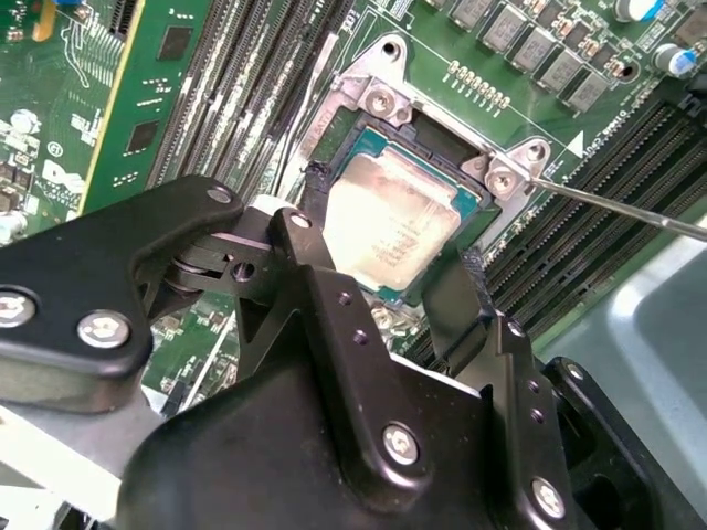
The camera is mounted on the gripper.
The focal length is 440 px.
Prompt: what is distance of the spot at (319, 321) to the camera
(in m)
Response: 0.077 meters.

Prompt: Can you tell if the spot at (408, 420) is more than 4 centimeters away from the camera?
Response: Yes.

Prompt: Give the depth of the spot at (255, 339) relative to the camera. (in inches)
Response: 4.0 inches.

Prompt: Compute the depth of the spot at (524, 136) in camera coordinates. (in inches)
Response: 5.4 inches.

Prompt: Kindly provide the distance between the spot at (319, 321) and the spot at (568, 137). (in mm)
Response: 107 millimeters.

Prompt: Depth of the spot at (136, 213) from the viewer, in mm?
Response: 83 millimeters.

